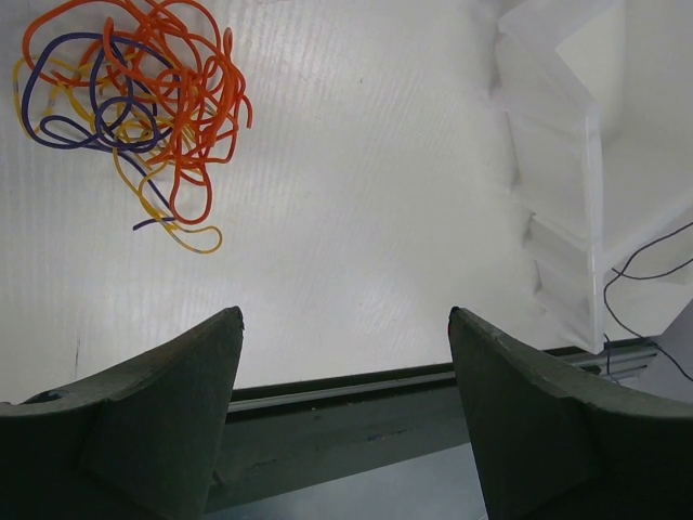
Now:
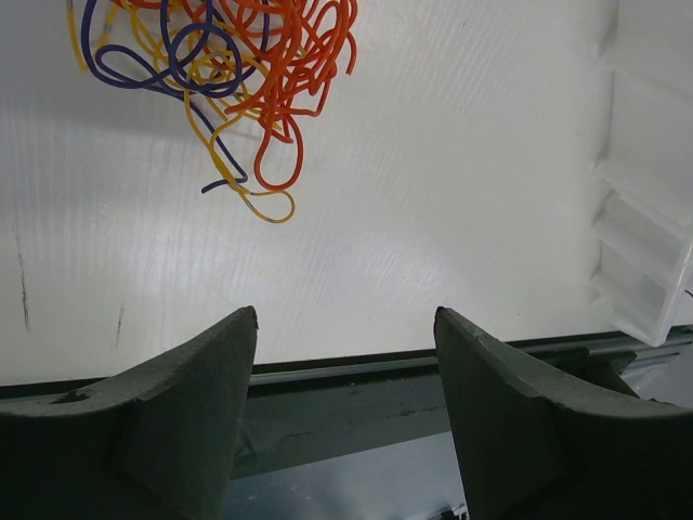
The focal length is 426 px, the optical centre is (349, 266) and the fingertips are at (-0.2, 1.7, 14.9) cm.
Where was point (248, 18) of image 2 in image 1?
[166, 90]
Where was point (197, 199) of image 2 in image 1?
[138, 239]
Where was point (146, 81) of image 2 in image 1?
[83, 142]
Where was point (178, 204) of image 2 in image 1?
[124, 244]
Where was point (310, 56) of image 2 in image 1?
[215, 116]
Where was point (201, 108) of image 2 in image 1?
[134, 162]
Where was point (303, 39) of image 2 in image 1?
[207, 104]
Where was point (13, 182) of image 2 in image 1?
out of view
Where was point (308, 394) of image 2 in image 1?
[268, 421]
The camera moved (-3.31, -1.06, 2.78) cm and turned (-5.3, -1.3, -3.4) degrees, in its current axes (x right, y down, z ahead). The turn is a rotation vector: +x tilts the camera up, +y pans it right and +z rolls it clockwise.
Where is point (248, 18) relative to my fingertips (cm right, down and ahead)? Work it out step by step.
Same point in image 1: (166, 90)
Lens distortion: small
Without the rotation = (166, 90) rotated by (5.3, 1.3, 3.4) degrees = (182, 33)
Disparity in x = 182 - 248 = -66 px
Pixels from centre = 182 - 349 = -167 px
Depth = (focal length * move right - pixels from centre * move ahead) / disparity = (426 * (-3.31) - (-167) * 2.78) / (-66) = (-1410.06 - (-464.26)) / (-66) = -945.8 / (-66) = 14.3 cm
Right of the camera = (x - centre x) * depth / focal length = (248 - 349) * 14.3 / 426 = -3.4 cm
Down from the camera = (y - centre y) * depth / focal length = (18 - 266) * 14.3 / 426 = -8.3 cm
Offset = (right, down, depth) - fingertips = (-3.4, -8.3, 14.3) - (-0.2, 1.7, 14.9) = (-3.2, -10.0, -0.6) cm
Between the fingers? no
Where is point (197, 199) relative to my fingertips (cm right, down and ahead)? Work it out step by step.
Same point in image 1: (138, 239)
Lens distortion: small
Without the rotation = (138, 239) rotated by (5.3, 1.3, 3.4) degrees = (151, 187)
Disparity in x = 151 - 197 = -46 px
Pixels from centre = 151 - 349 = -198 px
Depth = (focal length * move right - pixels from centre * move ahead) / disparity = (426 * (-3.31) - (-198) * 2.78) / (-46) = (-1410.06 - (-550.44)) / (-46) = -859.62 / (-46) = 18.7 cm
Right of the camera = (x - centre x) * depth / focal length = (197 - 349) * 18.7 / 426 = -6.7 cm
Down from the camera = (y - centre y) * depth / focal length = (199 - 266) * 18.7 / 426 = -2.9 cm
Offset = (right, down, depth) - fingertips = (-6.7, -2.9, 18.7) - (-0.2, 1.7, 14.9) = (-6.5, -4.6, 3.8) cm
Between the fingers? no
